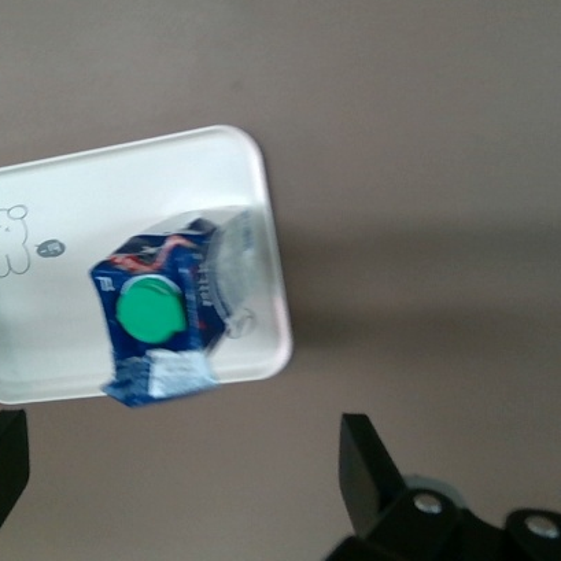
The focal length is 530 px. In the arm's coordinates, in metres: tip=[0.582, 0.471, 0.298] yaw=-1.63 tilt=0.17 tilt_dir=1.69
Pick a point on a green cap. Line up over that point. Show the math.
Green cap: pixel (152, 317)
Going straight down, the gripper lands at: (267, 253)
Gap right in the image: about -0.044 m
Gap up in the image: about -0.001 m
Image right, in the arm's axes = (cos(yaw), sin(yaw)) = (cos(-1.63), sin(-1.63)) = (-0.059, -0.998)
Image up, in the arm's axes = (-sin(yaw), cos(yaw)) = (0.998, -0.059)
Move = gap right * image right + gap up * image up = -0.044 * (-0.059, -0.998) + (-0.001) * (0.998, -0.059) = (0.002, 0.044) m
Goal = tip + move = (0.582, 0.471) + (0.002, 0.044) = (0.584, 0.515) m
Length of the move = sqrt(0.002^2 + 0.044^2) = 0.044 m
Lined up already (within 0.02 m)? 0.044 >= 0.02, so no
